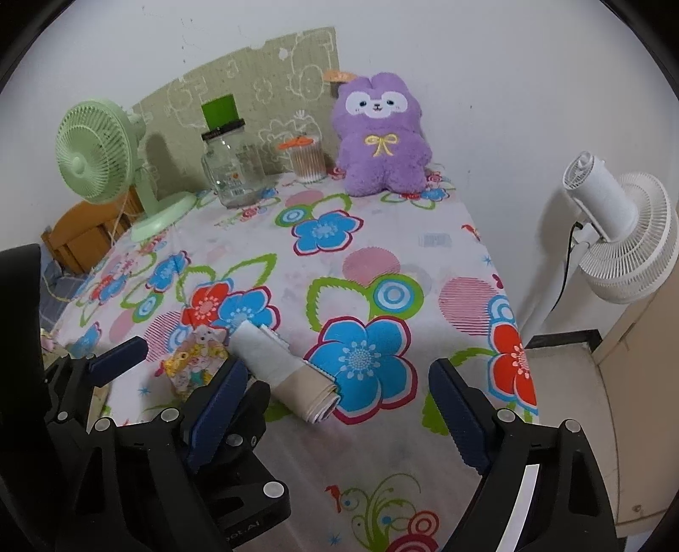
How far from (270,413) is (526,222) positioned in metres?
0.623

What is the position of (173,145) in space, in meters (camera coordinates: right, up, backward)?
(-0.374, 0.333, -0.440)

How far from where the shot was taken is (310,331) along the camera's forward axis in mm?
200

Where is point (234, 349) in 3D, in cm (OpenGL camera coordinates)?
(-7.7, -4.3, -18.1)

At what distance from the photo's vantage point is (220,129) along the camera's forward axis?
30.0cm

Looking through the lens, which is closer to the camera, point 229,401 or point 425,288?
point 229,401

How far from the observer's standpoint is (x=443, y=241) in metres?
0.254

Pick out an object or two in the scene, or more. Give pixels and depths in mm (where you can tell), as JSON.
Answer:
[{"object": "yellow cloth", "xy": [195, 361], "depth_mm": 165}, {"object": "roll", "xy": [289, 370], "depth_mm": 164}, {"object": "wooden chair", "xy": [85, 238]}, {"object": "white floor fan", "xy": [615, 229]}, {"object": "purple plush bunny", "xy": [378, 136], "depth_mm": 303}]

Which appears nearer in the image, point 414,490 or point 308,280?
point 414,490

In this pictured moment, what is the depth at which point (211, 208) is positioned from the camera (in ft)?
1.392

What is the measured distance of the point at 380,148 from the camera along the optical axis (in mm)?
306

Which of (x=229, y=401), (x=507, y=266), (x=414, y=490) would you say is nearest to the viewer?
(x=229, y=401)

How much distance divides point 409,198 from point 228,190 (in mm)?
275

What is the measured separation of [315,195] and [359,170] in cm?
8.1

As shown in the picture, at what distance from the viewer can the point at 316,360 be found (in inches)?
7.11

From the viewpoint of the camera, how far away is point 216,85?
1.142 ft

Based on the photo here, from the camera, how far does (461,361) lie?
0.161 metres

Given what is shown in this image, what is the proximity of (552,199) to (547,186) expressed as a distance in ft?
0.127
